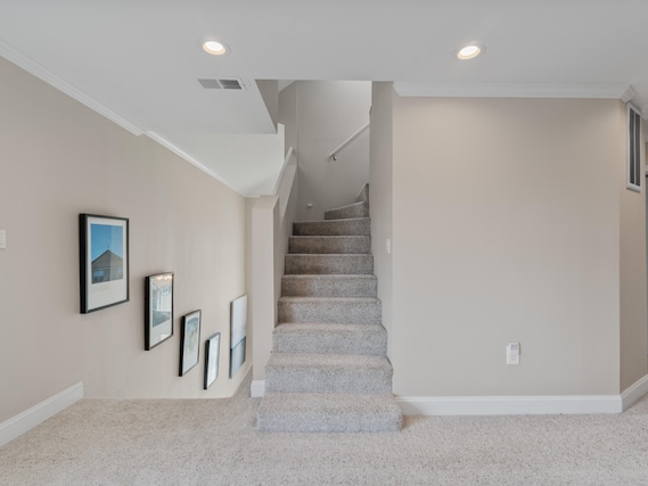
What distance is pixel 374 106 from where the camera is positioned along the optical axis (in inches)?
121

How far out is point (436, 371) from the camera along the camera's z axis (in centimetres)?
217

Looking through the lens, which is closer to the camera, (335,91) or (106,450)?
(106,450)

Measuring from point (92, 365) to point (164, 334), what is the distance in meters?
0.83

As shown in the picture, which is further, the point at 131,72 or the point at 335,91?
the point at 335,91

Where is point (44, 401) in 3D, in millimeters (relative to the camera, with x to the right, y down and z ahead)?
(-1706, 969, 2015)

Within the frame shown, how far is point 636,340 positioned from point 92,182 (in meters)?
4.11

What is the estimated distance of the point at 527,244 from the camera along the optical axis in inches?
84.9

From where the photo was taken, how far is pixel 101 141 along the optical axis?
2.41 metres

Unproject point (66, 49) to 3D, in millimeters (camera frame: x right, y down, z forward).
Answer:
(-1375, -1036, 1757)

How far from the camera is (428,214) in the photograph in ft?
7.13

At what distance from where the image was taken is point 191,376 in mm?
3835

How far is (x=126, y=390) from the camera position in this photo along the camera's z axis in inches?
106

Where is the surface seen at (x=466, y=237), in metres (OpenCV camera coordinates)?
(0.97, -0.04, 2.17)

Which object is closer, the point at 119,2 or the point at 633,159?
the point at 119,2

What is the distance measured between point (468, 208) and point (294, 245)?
6.04 ft

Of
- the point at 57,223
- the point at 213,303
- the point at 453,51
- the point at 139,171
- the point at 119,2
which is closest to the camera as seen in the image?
the point at 119,2

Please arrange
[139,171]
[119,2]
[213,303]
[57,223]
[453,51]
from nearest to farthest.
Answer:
[119,2] → [453,51] → [57,223] → [139,171] → [213,303]

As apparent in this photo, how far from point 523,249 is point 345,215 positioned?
6.81 ft

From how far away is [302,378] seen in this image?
2.22 m

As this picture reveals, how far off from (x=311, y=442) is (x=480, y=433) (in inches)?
40.5

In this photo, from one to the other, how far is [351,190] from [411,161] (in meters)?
2.34

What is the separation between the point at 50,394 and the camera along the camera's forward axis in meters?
2.06
